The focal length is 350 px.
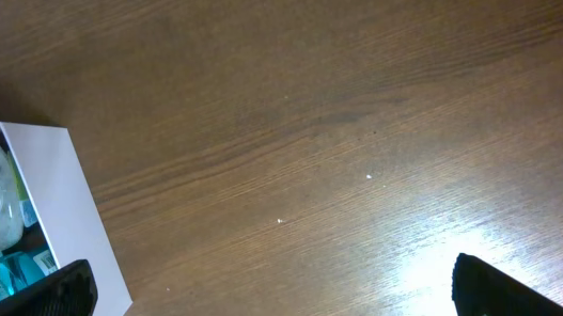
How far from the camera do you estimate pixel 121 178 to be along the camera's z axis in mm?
340

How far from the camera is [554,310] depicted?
6.8 centimetres

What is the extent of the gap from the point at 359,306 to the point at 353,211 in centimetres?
10.0

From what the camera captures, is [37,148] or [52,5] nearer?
[37,148]

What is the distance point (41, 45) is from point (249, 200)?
26.0cm

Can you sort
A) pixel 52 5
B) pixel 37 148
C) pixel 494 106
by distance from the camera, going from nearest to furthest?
1. pixel 37 148
2. pixel 52 5
3. pixel 494 106

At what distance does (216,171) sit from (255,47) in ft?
0.431

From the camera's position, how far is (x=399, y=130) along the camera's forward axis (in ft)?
1.195

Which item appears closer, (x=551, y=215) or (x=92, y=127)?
(x=92, y=127)

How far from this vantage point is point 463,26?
0.366 meters

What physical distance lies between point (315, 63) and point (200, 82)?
118mm

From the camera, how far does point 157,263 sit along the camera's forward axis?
347mm

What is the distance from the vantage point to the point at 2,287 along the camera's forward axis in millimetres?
225

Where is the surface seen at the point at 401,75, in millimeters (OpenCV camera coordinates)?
(123, -85, 362)

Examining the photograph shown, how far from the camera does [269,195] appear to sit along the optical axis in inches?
13.96

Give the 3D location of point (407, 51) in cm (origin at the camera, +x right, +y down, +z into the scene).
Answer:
(12.9, -11.0, 36.2)

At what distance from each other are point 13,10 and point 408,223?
455 millimetres

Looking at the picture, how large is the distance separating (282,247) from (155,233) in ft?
0.427

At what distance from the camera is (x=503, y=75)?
372 millimetres

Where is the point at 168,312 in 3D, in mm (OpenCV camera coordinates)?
(-116, 158, 350)

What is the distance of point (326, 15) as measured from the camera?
0.353 metres

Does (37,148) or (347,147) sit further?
(347,147)

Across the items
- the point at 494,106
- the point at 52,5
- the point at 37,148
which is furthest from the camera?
the point at 494,106
